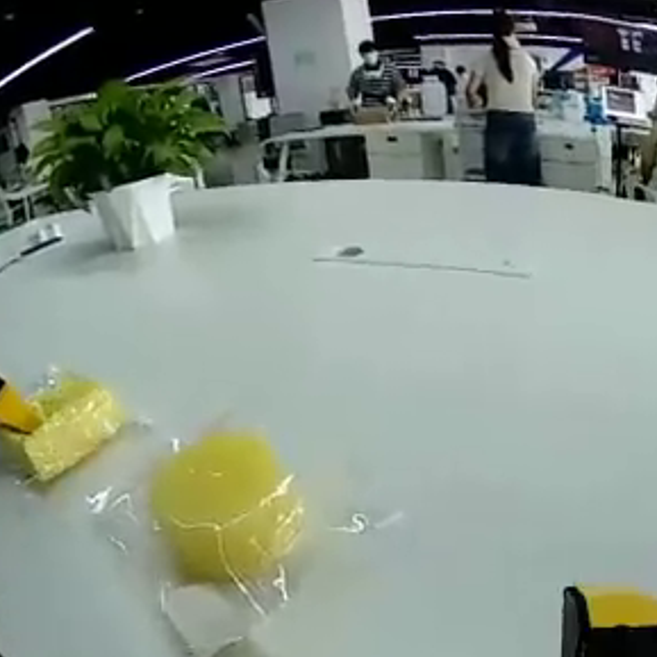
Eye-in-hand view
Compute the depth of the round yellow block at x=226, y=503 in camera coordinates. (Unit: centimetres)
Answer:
Estimated at 23.3 centimetres.
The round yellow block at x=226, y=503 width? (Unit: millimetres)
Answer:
Best guess: 72 millimetres.
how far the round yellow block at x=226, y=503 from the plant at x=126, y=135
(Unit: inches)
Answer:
roughly 29.7 inches
